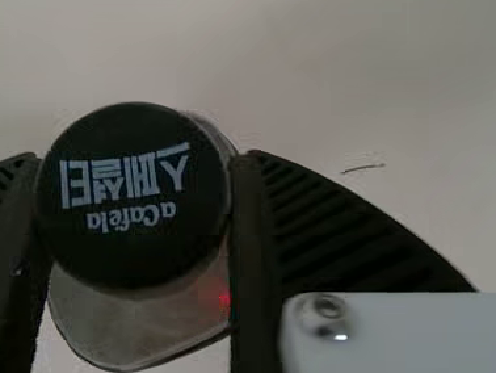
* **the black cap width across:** 3.9 centimeters
